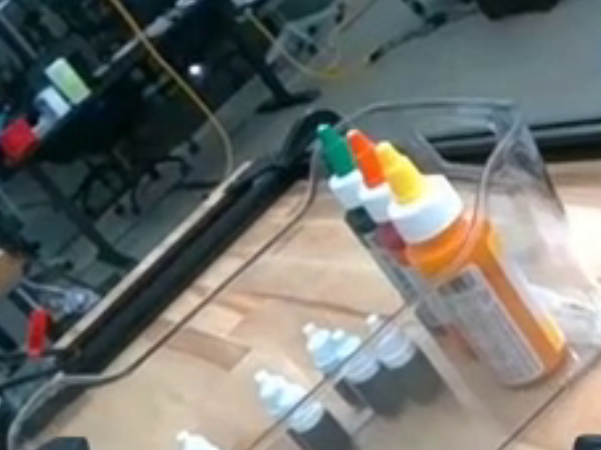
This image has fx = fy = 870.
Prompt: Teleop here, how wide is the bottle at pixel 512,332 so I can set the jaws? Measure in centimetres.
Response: Probably around 3.2 centimetres.

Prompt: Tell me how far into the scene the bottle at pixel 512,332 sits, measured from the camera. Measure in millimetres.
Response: 357 millimetres, roughly.

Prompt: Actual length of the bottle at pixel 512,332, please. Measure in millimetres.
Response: 113 millimetres or so.

